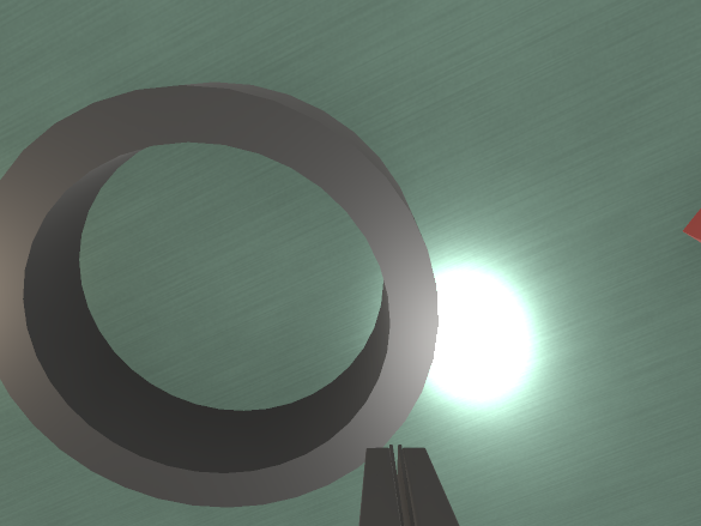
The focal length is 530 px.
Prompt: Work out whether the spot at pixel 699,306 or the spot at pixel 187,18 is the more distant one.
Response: The spot at pixel 699,306 is the farther one.

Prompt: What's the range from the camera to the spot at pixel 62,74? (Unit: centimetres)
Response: Its depth is about 11.7 centimetres.

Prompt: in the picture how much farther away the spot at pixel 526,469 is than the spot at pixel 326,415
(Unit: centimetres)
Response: That's about 2.3 centimetres.

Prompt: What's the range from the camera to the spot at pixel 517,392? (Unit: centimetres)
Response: It's roughly 14.5 centimetres from the lens.

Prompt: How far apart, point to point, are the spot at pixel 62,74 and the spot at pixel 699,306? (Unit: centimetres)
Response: Looks like 16.3 centimetres.

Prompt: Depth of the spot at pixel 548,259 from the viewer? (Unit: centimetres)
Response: 13.2 centimetres, roughly.

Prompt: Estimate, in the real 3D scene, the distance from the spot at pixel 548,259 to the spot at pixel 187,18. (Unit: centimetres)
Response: It's about 10.0 centimetres.

